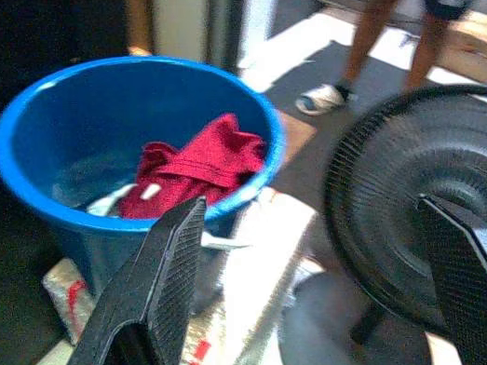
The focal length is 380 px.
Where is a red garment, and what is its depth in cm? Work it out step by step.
Location: (222, 156)
Endpoints: (129, 193), (262, 142)
Span in pixels = √((262 − 129)² + (193 − 142)²) = 142 px
True span ≈ 18.6 cm
Depth = focal length × true span / span in pixels = 380 × 18.6 / 142 = 49.8 cm
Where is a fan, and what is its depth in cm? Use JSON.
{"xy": [485, 149], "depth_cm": 43.7}
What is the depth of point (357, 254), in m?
0.564
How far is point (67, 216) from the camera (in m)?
0.322
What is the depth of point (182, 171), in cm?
46.7
